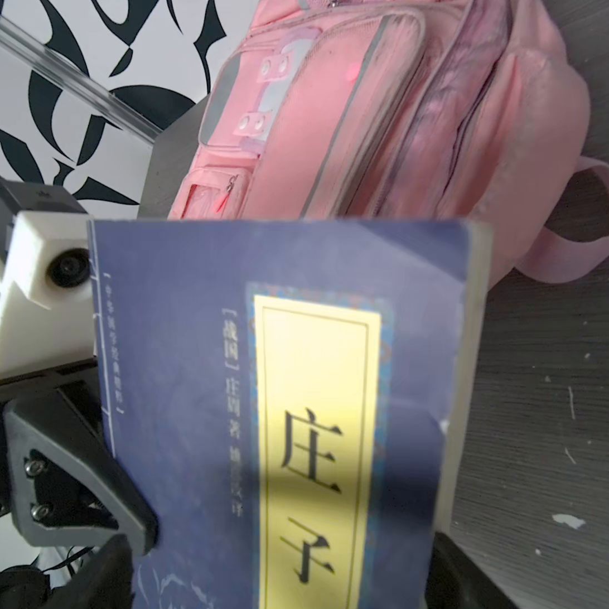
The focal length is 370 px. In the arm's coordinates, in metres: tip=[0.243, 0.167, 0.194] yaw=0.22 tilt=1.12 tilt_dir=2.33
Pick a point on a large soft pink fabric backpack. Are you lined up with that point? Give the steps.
Large soft pink fabric backpack: at (382, 107)
Where the gripper would land, going straight down: (277, 551)
Error right in the image ~ -0.001 m
Error up in the image ~ 0.254 m
Image right, in the arm's axes = (cos(yaw), sin(yaw)) = (cos(0.22), sin(0.22)) = (0.976, 0.218)
Image up, in the arm's axes = (-sin(yaw), cos(yaw)) = (-0.218, 0.976)
Move = error right * image right + error up * image up = -0.001 * (0.976, 0.218) + 0.254 * (-0.218, 0.976) = (-0.056, 0.248) m
Target = tip + move = (0.243, 0.167) + (-0.056, 0.248) = (0.187, 0.415) m
Distance to move = sqrt((-0.056)**2 + 0.248**2) = 0.254 m
Lined up (within 0.02 m)? 0.254 >= 0.02, so no
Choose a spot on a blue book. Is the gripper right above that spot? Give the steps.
Blue book: at (289, 338)
Where the gripper would land, going straight down: (277, 551)
Error right in the image ~ 0.026 m
Error up in the image ~ 0.040 m
Image right, in the arm's axes = (cos(yaw), sin(yaw)) = (cos(0.22), sin(0.22)) = (0.976, 0.218)
Image up, in the arm's axes = (-sin(yaw), cos(yaw)) = (-0.218, 0.976)
Move = error right * image right + error up * image up = 0.026 * (0.976, 0.218) + 0.040 * (-0.218, 0.976) = (0.017, 0.045) m
Target = tip + move = (0.243, 0.167) + (0.017, 0.045) = (0.260, 0.212) m
Distance to move = sqrt(0.017**2 + 0.045**2) = 0.048 m
Lined up (within 0.02 m)? 0.048 >= 0.02, so no
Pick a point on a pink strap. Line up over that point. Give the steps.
Pink strap: at (557, 261)
Where the gripper would land, going straight down: (277, 551)
Error right in the image ~ 0.060 m
Error up in the image ~ 0.124 m
Image right, in the arm's axes = (cos(yaw), sin(yaw)) = (cos(0.22), sin(0.22)) = (0.976, 0.218)
Image up, in the arm's axes = (-sin(yaw), cos(yaw)) = (-0.218, 0.976)
Move = error right * image right + error up * image up = 0.060 * (0.976, 0.218) + 0.124 * (-0.218, 0.976) = (0.032, 0.134) m
Target = tip + move = (0.243, 0.167) + (0.032, 0.134) = (0.275, 0.301) m
Distance to move = sqrt(0.032**2 + 0.134**2) = 0.138 m
Lined up to begin with (within 0.02 m)? 0.138 >= 0.02, so no
